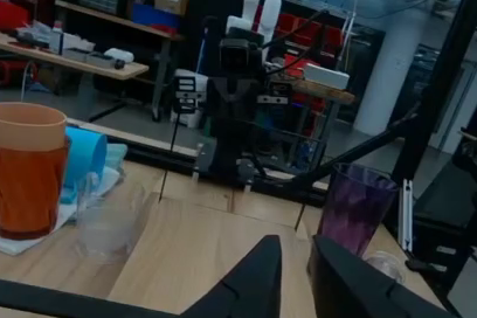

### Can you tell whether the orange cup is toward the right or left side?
Left.

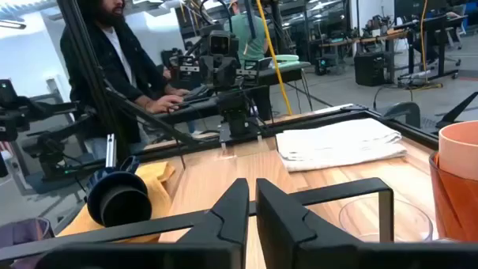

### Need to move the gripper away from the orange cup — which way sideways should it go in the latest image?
Left.

